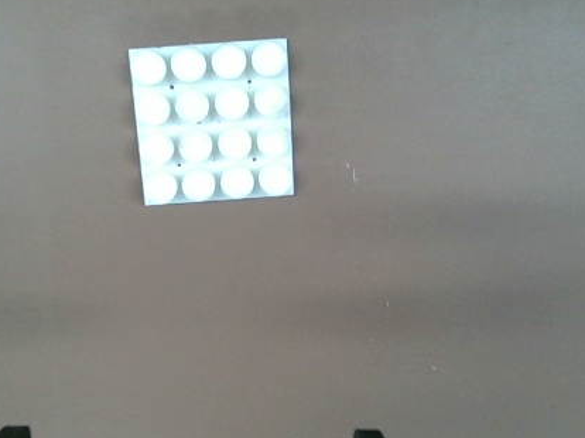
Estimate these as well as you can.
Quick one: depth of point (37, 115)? 43.5cm
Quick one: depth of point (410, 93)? 47.1cm
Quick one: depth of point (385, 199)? 48.4cm
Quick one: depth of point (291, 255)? 48.3cm
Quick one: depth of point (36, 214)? 44.8cm
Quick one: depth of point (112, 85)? 43.9cm
